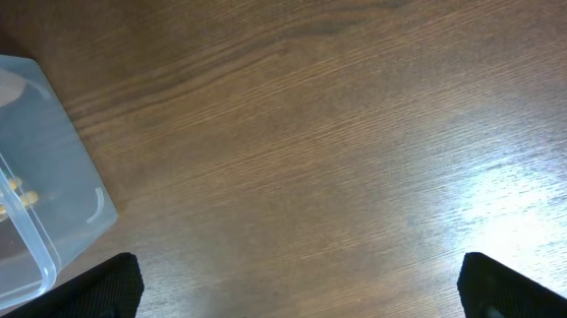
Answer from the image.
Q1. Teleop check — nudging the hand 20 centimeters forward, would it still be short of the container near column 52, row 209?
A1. Nope.

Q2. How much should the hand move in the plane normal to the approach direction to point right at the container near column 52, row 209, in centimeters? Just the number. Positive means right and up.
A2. [-18.1, -7.1]

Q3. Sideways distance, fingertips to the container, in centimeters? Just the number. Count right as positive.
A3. -18.1

